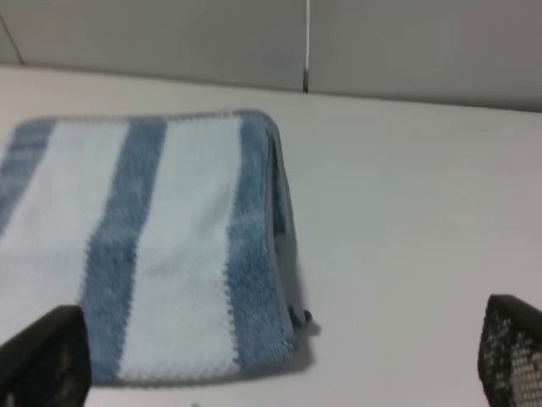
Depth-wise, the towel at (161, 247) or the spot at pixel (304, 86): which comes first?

The towel at (161, 247).

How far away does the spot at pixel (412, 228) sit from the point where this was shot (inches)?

19.7 in.

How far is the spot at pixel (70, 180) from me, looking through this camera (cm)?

53.6 cm.

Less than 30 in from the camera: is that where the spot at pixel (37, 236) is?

Yes.

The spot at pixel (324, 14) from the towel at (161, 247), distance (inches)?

11.7 in.

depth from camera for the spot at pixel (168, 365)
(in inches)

16.0 in.

